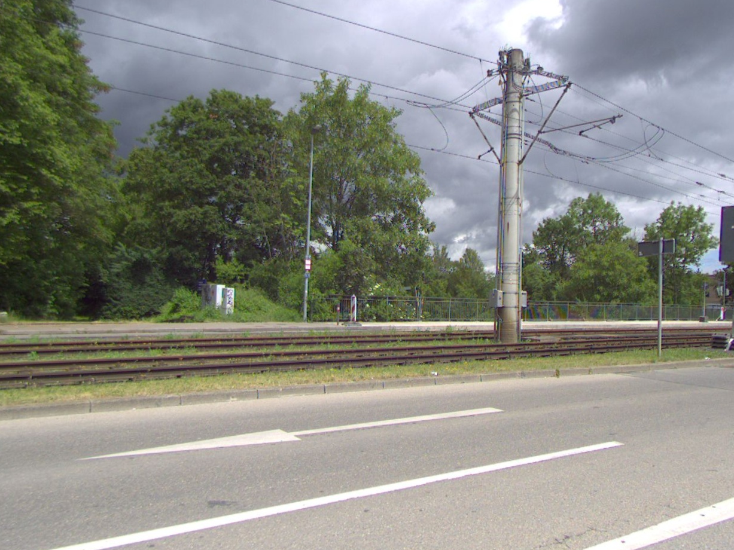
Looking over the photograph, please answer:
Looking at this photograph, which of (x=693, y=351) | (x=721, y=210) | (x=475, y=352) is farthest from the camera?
(x=721, y=210)

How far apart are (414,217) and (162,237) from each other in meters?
15.7

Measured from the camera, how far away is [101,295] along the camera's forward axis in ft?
115

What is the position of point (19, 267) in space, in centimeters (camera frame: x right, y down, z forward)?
(-1443, -28, 2434)

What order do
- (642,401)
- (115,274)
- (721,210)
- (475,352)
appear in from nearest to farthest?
(642,401) → (475,352) → (721,210) → (115,274)

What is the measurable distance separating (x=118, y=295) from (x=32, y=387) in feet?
90.1

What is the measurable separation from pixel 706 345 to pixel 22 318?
69.0 ft

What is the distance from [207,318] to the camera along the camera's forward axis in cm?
2316

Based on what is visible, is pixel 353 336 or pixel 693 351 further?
pixel 353 336

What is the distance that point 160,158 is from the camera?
40.1 m

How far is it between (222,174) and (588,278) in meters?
29.3

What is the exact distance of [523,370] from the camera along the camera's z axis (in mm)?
10581

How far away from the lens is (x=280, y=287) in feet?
93.1

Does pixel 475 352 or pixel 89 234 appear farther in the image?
pixel 89 234

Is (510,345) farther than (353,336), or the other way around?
(353,336)

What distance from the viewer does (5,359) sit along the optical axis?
10.6 m

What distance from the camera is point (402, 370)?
9.87 m

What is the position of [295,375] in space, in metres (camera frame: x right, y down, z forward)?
(-1.11, 1.50, 9.07)

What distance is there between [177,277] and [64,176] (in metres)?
12.3

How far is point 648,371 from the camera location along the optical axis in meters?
11.8

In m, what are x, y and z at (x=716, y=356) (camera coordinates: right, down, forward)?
(8.68, 1.94, 14.63)

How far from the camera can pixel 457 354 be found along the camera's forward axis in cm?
1309

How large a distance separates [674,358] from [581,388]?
215 inches
